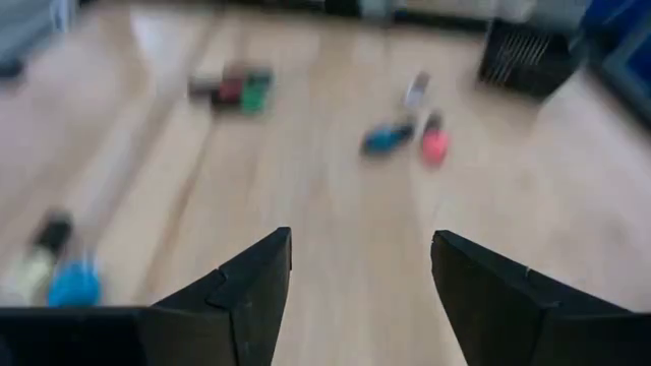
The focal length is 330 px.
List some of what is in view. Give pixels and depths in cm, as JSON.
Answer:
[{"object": "bottles", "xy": [435, 142], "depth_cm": 31.4}]

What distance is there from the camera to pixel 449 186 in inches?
11.70

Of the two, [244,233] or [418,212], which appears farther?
[418,212]

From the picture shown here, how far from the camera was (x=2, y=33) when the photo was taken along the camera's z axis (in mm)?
379

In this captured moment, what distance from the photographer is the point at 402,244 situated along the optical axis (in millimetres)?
250

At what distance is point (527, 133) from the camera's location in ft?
1.201

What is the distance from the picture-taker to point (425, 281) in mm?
232

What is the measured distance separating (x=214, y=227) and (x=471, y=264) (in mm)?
203

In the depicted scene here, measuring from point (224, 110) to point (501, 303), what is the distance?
32.1cm

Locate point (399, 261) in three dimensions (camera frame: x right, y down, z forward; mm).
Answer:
(53, 56, 240)

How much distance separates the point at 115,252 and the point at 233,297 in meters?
0.205

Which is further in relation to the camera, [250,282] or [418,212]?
[418,212]

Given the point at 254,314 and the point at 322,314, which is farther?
the point at 322,314

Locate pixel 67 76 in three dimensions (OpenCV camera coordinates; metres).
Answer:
(-0.276, -0.116, 0.346)

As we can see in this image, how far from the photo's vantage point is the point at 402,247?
0.249 m

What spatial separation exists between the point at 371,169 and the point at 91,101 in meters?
0.286

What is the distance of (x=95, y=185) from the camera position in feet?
0.841

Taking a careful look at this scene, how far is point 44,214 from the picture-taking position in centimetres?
23.5
